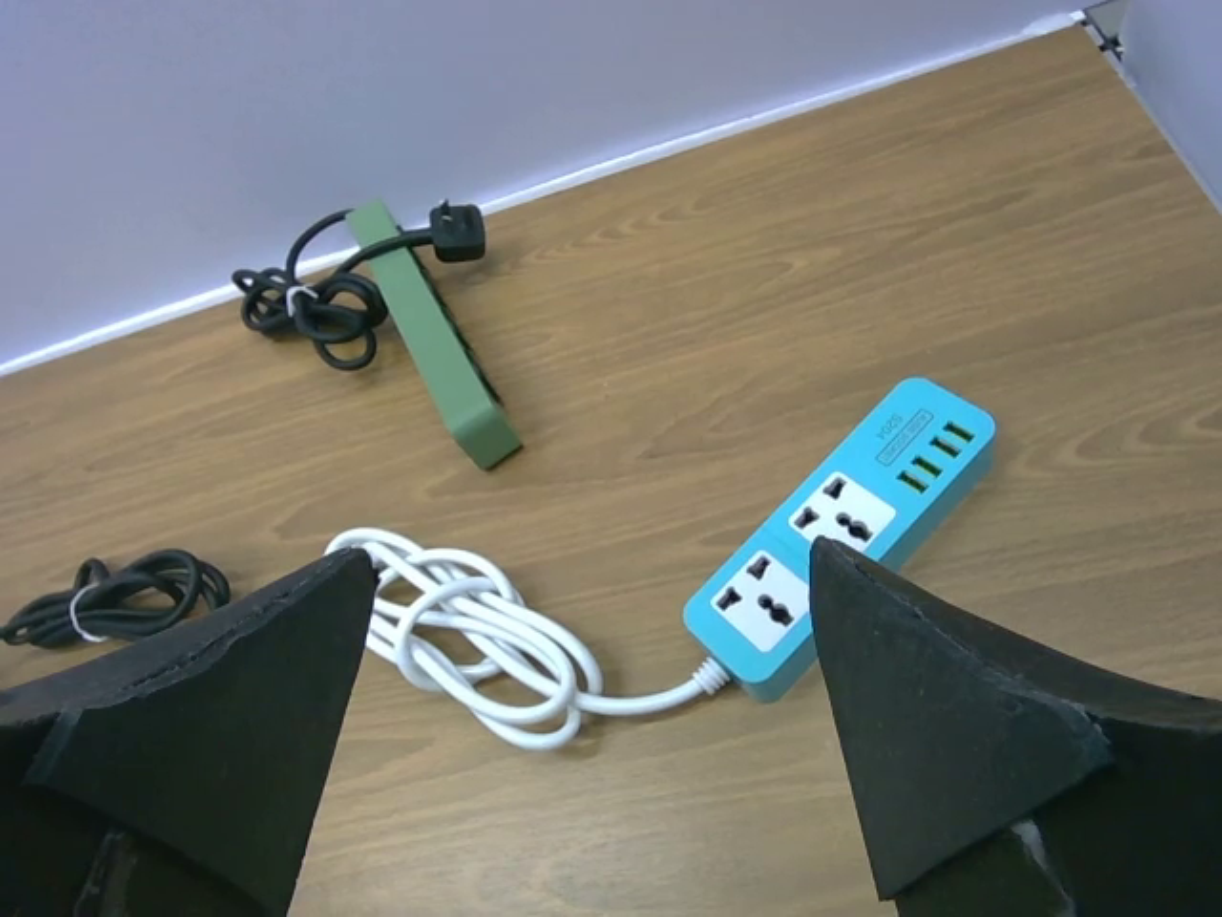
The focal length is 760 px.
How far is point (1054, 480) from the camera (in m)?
0.333
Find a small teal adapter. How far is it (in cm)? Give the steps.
Pixel: (875, 497)
Edge pixels: (720, 664), (968, 404)
Apparent size = √((968 − 720)² + (664 − 404)²) = 359 px
Real size ≈ 15.7 cm
Depth = focal length × real size ÷ apparent size = 760 × 15.7 ÷ 359 = 33.2 cm
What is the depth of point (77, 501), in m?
0.555
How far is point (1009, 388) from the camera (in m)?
0.361
